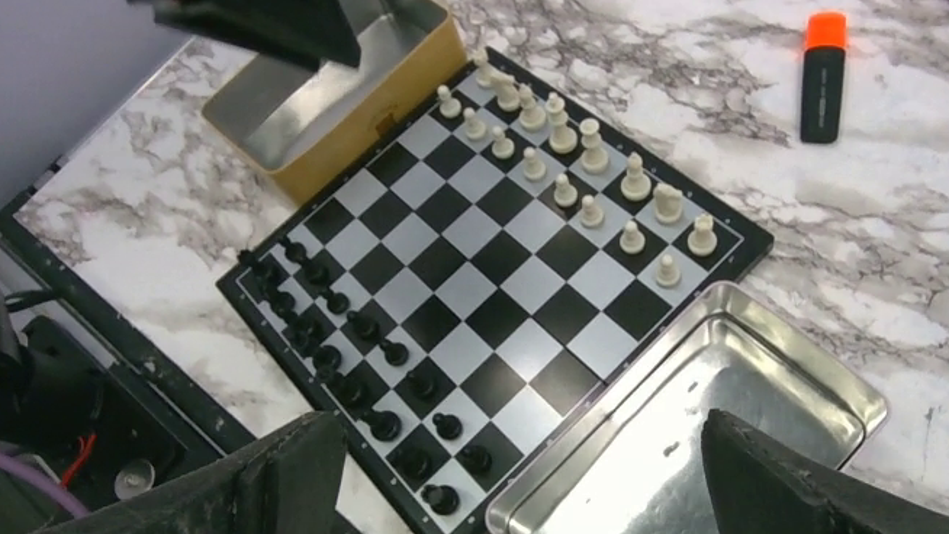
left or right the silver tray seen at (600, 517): right
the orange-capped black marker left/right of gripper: right
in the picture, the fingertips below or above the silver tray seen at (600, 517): above
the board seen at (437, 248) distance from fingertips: 30.8 centimeters
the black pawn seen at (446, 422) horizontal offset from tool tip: left: 5.2 centimeters
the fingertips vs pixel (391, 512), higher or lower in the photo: higher
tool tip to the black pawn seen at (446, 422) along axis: 12.8 centimeters
